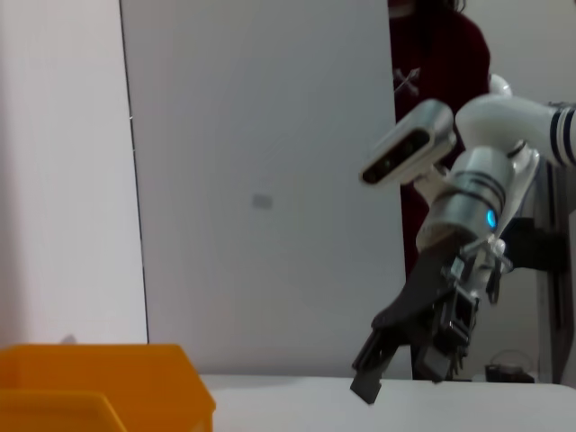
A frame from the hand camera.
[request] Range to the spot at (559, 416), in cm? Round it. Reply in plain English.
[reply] Relative to the camera, the spot at (559, 416) sits at a depth of 61 cm.
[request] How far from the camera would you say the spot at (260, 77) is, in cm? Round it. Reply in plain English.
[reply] The z-distance from the camera to the spot at (260, 77) is 82 cm.
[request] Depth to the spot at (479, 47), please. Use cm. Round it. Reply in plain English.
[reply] In this image, the depth of the spot at (479, 47) is roughly 102 cm.
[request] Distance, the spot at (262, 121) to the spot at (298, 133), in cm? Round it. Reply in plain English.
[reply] Straight-line distance, the spot at (262, 121) to the spot at (298, 133): 6 cm.
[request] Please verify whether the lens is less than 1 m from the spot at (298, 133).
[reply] yes
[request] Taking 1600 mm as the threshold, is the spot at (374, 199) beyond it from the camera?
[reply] no
